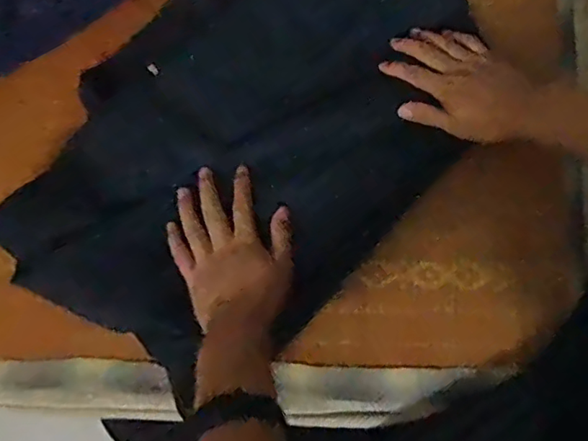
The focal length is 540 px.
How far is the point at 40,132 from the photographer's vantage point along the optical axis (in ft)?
2.33

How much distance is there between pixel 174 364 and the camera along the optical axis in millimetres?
595

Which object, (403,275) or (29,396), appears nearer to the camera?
(403,275)

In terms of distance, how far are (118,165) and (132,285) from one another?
136mm

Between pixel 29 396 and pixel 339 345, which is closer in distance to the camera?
pixel 339 345

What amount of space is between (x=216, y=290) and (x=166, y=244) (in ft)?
0.28

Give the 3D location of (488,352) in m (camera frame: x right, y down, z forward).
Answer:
(0.208, 0.138, 0.557)

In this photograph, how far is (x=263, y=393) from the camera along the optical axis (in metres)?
0.48

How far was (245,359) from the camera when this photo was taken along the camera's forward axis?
19.42 inches

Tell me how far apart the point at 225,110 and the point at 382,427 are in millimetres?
382

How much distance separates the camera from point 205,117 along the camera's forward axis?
631 mm

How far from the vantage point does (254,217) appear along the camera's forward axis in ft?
1.92

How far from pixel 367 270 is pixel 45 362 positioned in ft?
1.19

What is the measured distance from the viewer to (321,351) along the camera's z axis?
60.1 centimetres

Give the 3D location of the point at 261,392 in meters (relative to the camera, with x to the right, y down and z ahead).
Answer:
(-0.021, 0.140, 0.480)

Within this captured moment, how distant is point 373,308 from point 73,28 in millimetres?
517

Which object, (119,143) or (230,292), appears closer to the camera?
(230,292)

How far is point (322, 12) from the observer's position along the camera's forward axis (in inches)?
25.17

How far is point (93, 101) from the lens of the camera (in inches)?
25.75

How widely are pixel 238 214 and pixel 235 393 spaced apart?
0.18 meters

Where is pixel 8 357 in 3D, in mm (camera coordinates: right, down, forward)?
(-297, 142, 674)
